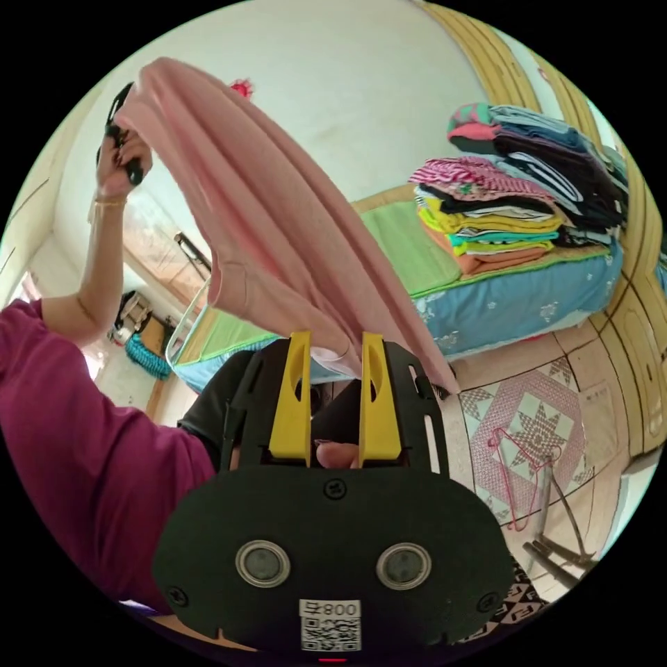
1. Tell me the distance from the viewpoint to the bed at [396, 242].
0.843 m
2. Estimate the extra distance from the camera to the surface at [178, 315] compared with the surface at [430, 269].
2.126 m
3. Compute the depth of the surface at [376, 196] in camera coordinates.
1.282 m
